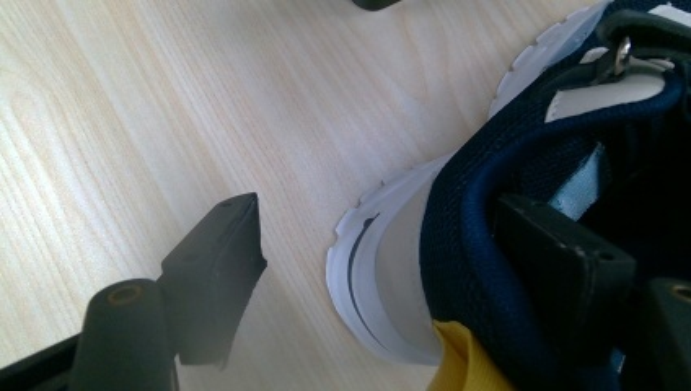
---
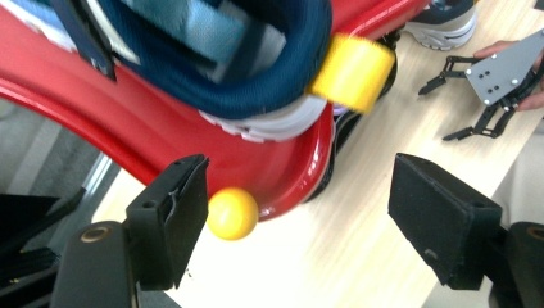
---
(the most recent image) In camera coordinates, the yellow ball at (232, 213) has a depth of 16cm.
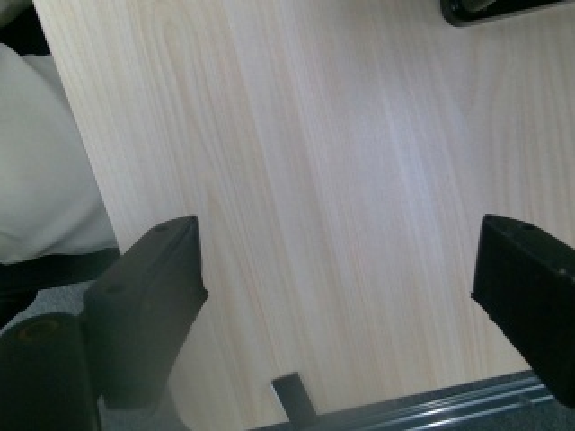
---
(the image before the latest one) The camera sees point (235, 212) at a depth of 16cm.
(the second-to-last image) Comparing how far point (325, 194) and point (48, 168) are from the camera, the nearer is point (325, 194).
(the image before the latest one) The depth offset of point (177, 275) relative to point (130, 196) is -49cm.
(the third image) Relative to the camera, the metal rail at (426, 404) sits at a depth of 102cm.
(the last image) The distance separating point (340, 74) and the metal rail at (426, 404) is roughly 104cm.
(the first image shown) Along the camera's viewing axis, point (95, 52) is 17cm out.
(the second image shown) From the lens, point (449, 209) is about 7cm away.
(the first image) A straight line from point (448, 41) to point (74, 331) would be 22cm long.
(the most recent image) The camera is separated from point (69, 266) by 43cm.
